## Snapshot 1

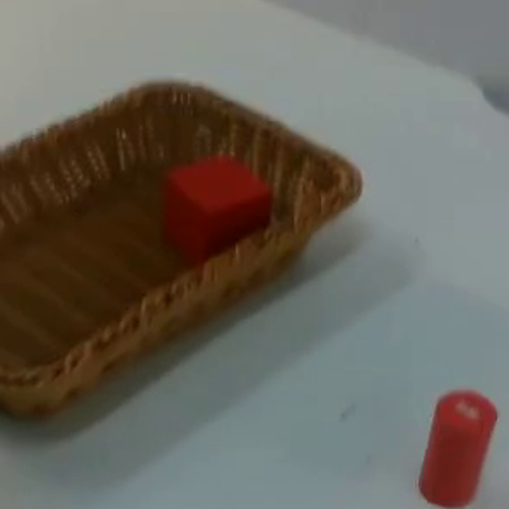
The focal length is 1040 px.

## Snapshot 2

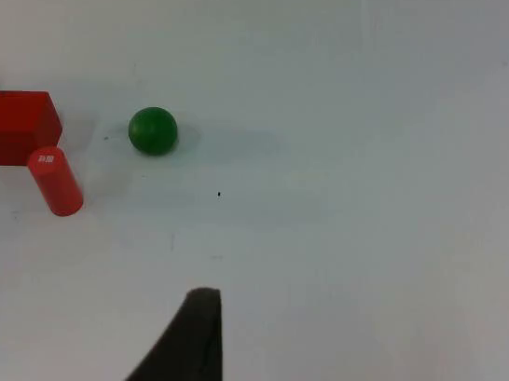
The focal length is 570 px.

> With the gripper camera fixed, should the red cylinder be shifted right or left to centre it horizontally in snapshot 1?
Left
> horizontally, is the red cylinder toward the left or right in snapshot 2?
Left
